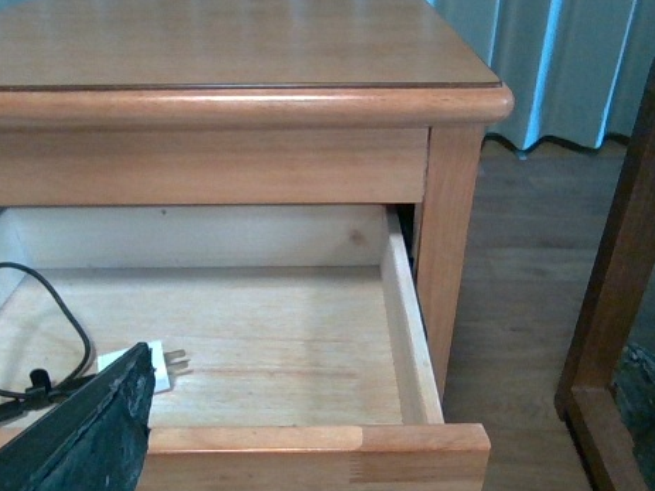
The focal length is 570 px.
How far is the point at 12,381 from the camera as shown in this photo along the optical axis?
0.416 m

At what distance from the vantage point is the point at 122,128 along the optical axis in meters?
0.376

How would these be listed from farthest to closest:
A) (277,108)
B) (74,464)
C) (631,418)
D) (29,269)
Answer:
(29,269)
(277,108)
(631,418)
(74,464)

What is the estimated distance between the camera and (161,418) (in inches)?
15.30

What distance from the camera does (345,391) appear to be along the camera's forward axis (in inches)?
16.01

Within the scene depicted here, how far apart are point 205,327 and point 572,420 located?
524 millimetres

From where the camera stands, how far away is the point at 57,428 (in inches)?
2.98

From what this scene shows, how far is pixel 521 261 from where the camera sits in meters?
1.106

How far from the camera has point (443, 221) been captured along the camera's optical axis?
428mm

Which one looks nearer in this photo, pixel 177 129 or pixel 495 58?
pixel 177 129

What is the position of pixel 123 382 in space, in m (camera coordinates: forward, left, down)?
(0.086, 0.031, 0.021)

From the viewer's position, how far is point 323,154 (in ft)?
1.295

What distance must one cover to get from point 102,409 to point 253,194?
0.339m

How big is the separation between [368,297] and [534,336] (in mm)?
525

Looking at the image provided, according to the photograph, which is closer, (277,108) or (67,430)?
(67,430)

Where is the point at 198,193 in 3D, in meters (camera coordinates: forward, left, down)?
(0.413, 0.094, -0.039)

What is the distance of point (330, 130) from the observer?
0.384m

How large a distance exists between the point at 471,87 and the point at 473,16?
1179 millimetres

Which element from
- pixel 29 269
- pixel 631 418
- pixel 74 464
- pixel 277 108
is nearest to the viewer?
pixel 74 464

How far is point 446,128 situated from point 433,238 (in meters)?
0.091

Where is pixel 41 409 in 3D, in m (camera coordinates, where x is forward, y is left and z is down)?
(0.395, 0.200, 0.115)

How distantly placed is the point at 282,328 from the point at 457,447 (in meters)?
0.238

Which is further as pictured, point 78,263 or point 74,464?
point 78,263
